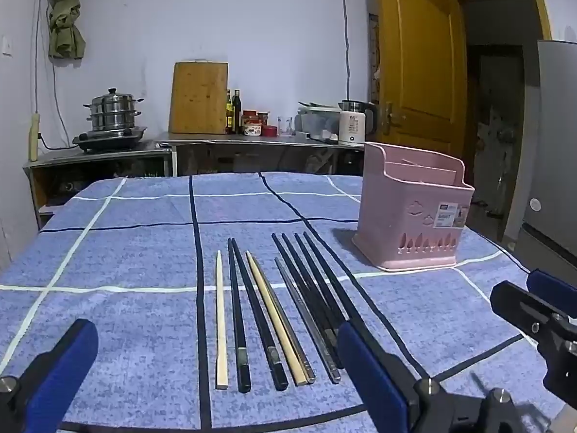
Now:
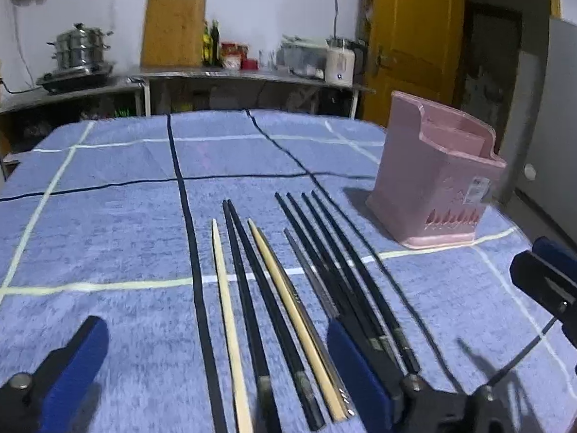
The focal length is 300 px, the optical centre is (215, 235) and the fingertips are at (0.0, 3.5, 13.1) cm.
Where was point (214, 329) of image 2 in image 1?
[209, 319]
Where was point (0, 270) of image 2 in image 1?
[46, 276]
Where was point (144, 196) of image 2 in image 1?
[166, 235]
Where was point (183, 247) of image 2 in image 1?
[193, 268]
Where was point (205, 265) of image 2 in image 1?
[207, 280]
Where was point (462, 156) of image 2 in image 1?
[425, 184]
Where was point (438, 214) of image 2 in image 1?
[409, 238]
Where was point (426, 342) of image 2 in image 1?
[390, 335]
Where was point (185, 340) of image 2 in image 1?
[186, 325]
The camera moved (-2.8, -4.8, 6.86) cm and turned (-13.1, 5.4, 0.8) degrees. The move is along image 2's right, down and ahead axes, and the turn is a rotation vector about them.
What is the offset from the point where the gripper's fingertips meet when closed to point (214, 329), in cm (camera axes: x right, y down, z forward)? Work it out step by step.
In image 1: (209, 319)
Lens distortion: small
Without the rotation = (209, 319) rotated by (13.1, -5.4, -0.8) degrees = (182, 249)
Shift in y = 249 - 329 = -80 px
Pixels from centre = 249 - 235 = 14 px
Depth = (focal length × move down - pixels from centre × move ahead) / shift = (300 × (-4.8) - 14 × 6.86) / (-80) = (-1440 - 96.04) / (-80) = -1536.04 / (-80) = 19.2 cm
Right of the camera ≈ -0.1 cm
Down from the camera ≈ 6.2 cm
From the fingertips = (right, down, depth) - fingertips = (-0.1, 6.2, 19.2) - (0.0, 3.5, 13.1) = (-0.1, 2.7, 6.1) cm
Would closing now pinch that exact spot? no
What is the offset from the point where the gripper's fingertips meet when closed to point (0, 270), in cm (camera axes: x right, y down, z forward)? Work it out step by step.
In image 1: (46, 276)
Lens distortion: large, but it has little effect on this depth
Without the rotation = (46, 276) rotated by (13.1, -5.4, -0.8) degrees = (8, 210)
Shift in y = 210 - 270 = -60 px
Pixels from centre = 210 - 235 = -25 px
Depth = (focal length × move down - pixels from centre × move ahead) / shift = (300 × (-4.8) - (-25) × 6.86) / (-60) = (-1440 - (-171.5)) / (-60) = -1268.5 / (-60) = 21.1 cm
Right of the camera ≈ -18.8 cm
Down from the camera ≈ 3.0 cm
From the fingertips = (right, down, depth) - fingertips = (-18.8, 3.0, 21.1) - (0.0, 3.5, 13.1) = (-18.8, -0.5, 8.0) cm
Would closing now pinch that exact spot? no
